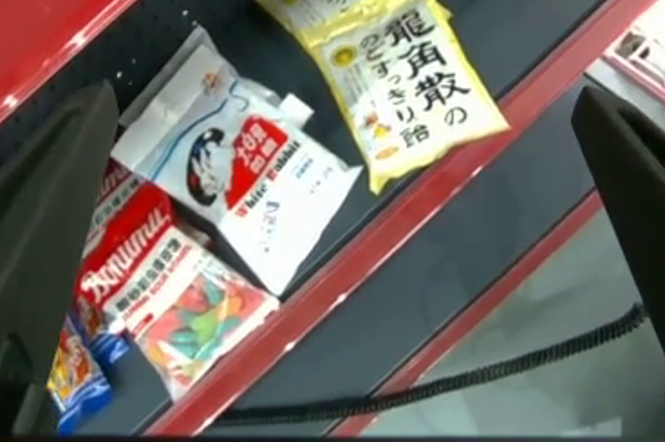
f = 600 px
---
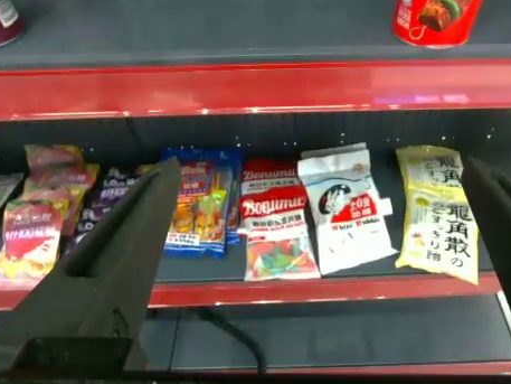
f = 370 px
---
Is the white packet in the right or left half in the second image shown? right
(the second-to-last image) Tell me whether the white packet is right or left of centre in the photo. left
